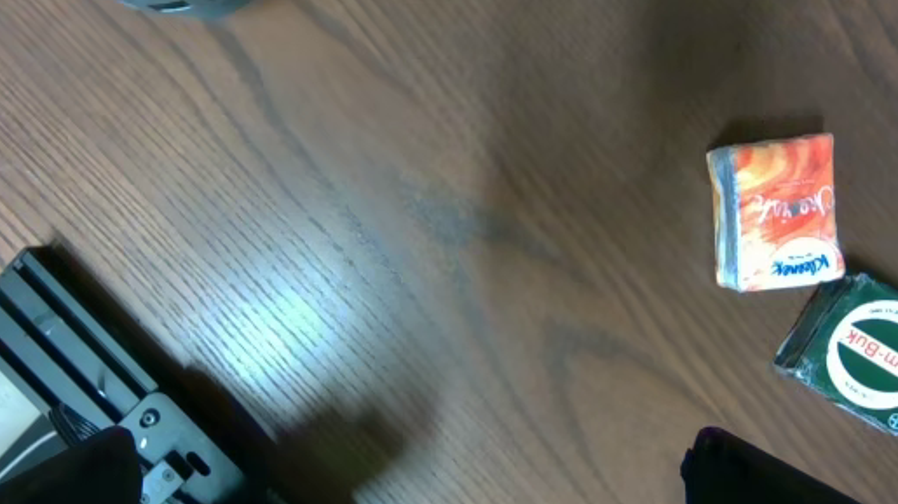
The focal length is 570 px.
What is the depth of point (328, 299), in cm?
31.7
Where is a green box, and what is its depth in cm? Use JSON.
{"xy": [869, 347], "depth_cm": 28.2}
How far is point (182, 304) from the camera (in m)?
0.320
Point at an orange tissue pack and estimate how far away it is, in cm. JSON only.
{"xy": [773, 175], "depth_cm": 27.1}
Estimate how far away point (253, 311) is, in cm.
31.9
